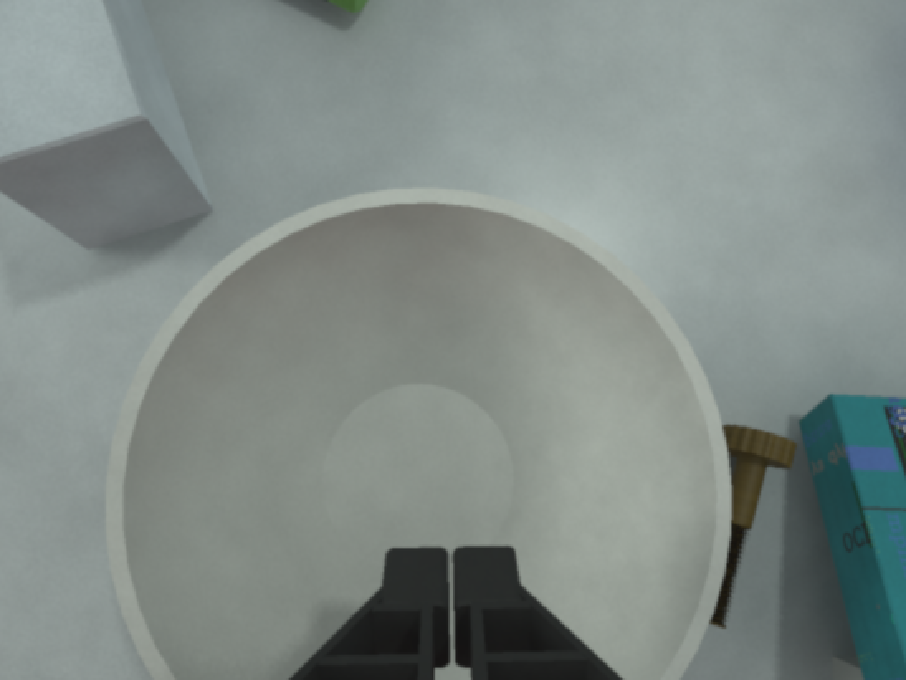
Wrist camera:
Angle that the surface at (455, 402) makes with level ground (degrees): 1
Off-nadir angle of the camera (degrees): 10
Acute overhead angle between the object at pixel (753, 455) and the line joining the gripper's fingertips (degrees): 71
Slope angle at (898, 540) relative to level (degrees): 23
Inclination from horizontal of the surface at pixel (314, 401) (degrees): 46
